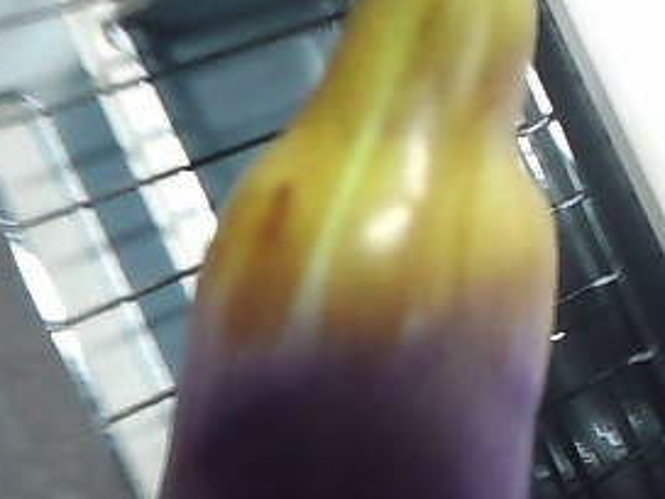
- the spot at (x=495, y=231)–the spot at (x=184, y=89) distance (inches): 8.7
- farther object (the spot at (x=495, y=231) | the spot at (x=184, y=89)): spot at (x=184, y=89)
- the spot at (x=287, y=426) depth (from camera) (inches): 3.8
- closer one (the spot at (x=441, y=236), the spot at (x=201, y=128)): spot at (x=441, y=236)
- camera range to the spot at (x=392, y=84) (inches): 4.0
